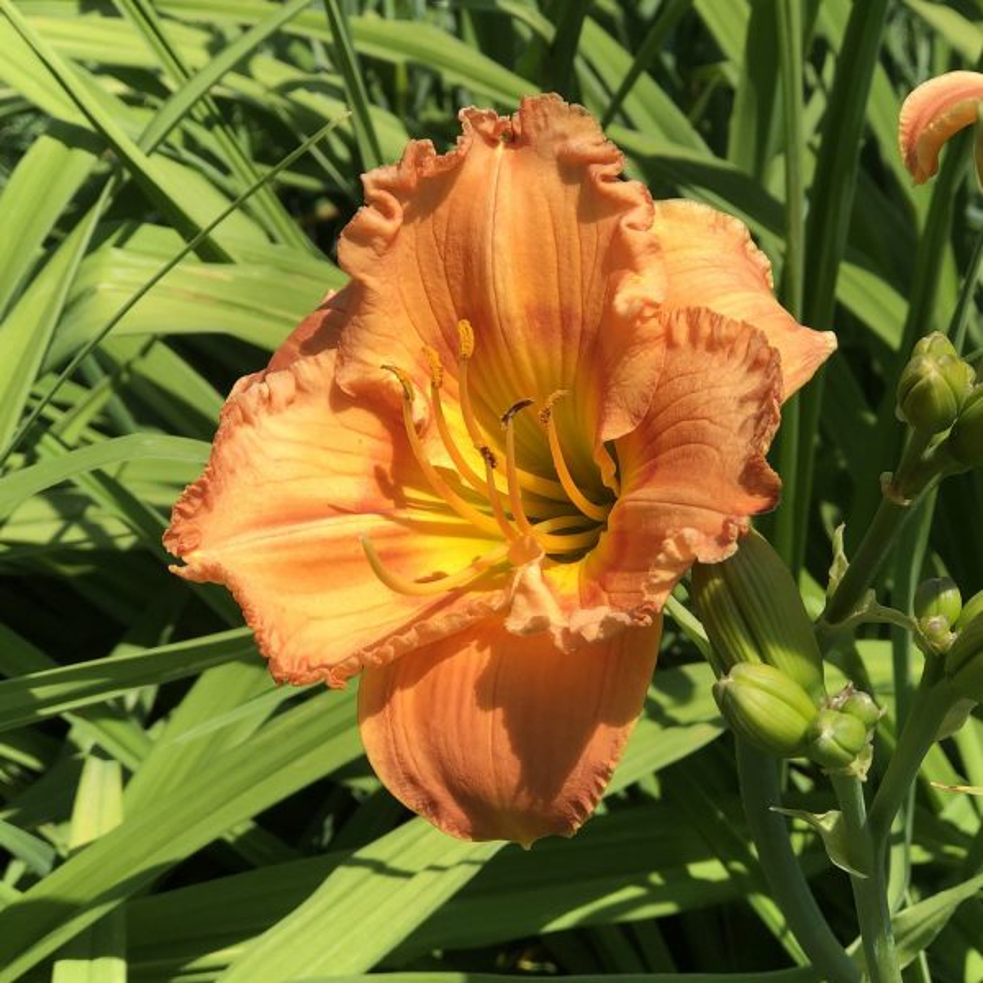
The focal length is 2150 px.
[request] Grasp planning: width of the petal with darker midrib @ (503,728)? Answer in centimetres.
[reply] 5.3
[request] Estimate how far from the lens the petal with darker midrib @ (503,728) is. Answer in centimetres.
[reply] 40.1
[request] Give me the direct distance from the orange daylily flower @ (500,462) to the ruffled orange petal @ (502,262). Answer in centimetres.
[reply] 4.4
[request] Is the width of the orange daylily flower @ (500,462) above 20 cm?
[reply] No.
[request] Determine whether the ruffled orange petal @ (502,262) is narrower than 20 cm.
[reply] Yes.
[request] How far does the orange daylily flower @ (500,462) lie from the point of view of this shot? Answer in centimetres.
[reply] 45.6
